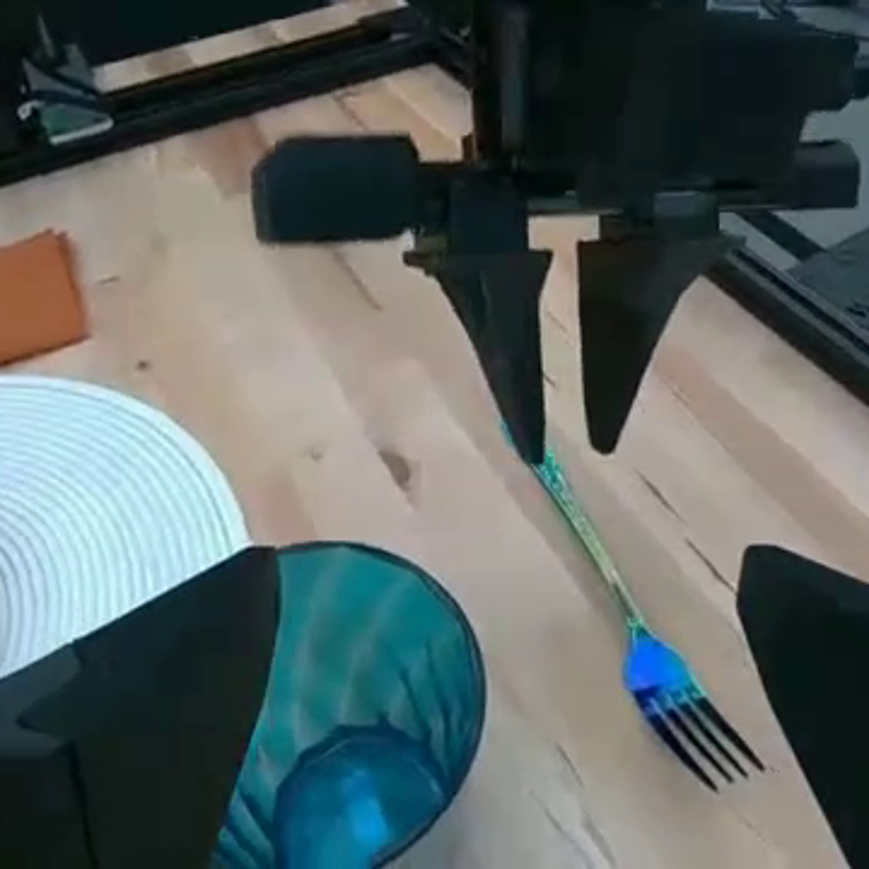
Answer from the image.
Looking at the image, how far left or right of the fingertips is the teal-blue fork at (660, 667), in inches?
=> 3.0 in right
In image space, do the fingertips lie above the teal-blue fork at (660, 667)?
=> Yep
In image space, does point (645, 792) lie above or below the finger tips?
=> Below
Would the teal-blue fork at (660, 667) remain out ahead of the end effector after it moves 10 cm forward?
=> Yep
